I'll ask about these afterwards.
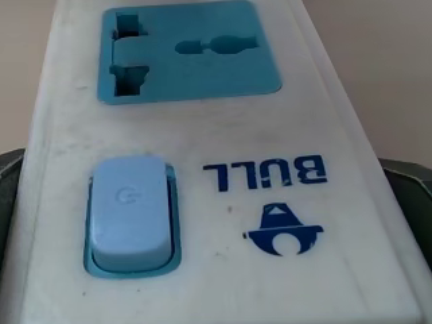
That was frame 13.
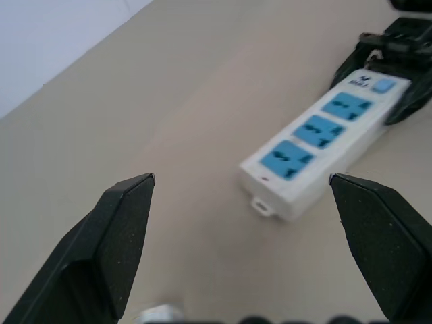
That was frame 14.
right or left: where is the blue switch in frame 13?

left

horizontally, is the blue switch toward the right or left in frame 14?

right

